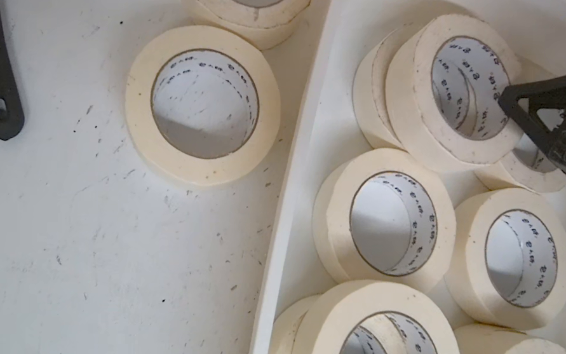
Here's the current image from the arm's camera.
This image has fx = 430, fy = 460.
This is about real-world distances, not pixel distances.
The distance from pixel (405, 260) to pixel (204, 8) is 255 millimeters.
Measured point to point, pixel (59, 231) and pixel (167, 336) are 106 millimeters apart.
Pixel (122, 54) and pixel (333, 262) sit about 227 millimeters from each other.
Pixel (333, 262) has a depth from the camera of 331 millimeters.
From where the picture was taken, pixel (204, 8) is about 330 millimeters away.
